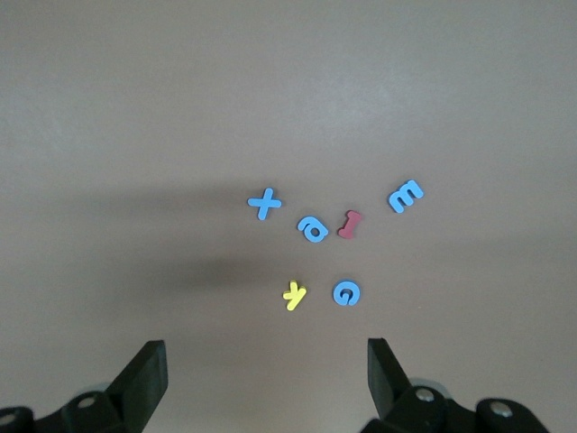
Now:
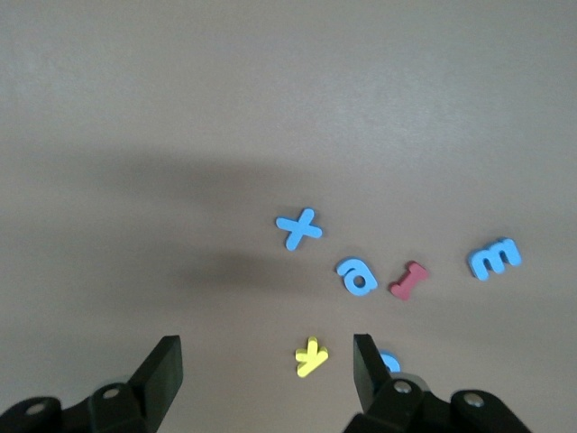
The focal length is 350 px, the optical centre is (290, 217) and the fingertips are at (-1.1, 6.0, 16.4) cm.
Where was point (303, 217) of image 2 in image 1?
[266, 194]
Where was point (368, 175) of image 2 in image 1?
[304, 156]
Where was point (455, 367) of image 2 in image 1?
[397, 281]
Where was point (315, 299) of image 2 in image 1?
[287, 251]
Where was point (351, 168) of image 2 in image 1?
[291, 154]
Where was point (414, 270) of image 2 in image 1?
[351, 216]
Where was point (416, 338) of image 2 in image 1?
[365, 265]
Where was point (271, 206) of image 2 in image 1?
[242, 191]
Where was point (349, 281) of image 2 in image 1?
[308, 233]
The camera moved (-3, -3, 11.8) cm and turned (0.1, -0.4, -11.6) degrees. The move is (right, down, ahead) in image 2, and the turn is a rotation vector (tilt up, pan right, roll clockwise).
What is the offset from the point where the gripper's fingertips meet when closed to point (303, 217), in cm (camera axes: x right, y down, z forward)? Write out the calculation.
Same point in image 1: (266, 194)
Lens distortion: small
Corrected for the turn = (266, 194) rotated by (-0.1, 0.4, 11.6) degrees = (273, 191)
Parallax in x = 273 - 303 = -30 px
Pixels from centre = 273 - 290 = -17 px
Depth = (focal length * move right - pixels from centre * move ahead) / parallax = (350 * (-3) - (-17) * 11.8) / (-30) = (-1050 - (-200.6)) / (-30) = -849.4 / (-30) = 28.3 cm
Right of the camera = (x - centre x) * depth / focal length = (303 - 290) * 28.3 / 350 = 1.1 cm
Down from the camera = (y - centre y) * depth / focal length = (217 - 217) * 28.3 / 350 = 0.0 cm
Offset = (right, down, depth) - fingertips = (1.1, 0.0, 28.3) - (-1.1, 6.0, 16.4) = (2.2, -6.0, 11.9) cm
Between the fingers? no
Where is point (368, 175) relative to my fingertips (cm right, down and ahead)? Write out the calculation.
Same point in image 1: (304, 156)
Lens distortion: small
Corrected for the turn = (304, 156) rotated by (-0.1, 0.4, 11.6) degrees = (318, 161)
Parallax in x = 318 - 368 = -50 px
Pixels from centre = 318 - 290 = 28 px
Depth = (focal length * move right - pixels from centre * move ahead) / parallax = (350 * (-3) - 28 * 11.8) / (-50) = (-1050 - 330.4) / (-50) = -1380.4 / (-50) = 27.6 cm
Right of the camera = (x - centre x) * depth / focal length = (368 - 290) * 27.6 / 350 = 6.2 cm
Down from the camera = (y - centre y) * depth / focal length = (175 - 217) * 27.6 / 350 = -3.3 cm
Offset = (right, down, depth) - fingertips = (6.2, -3.3, 27.6) - (-1.1, 6.0, 16.4) = (7.3, -9.3, 11.2) cm
Between the fingers? no
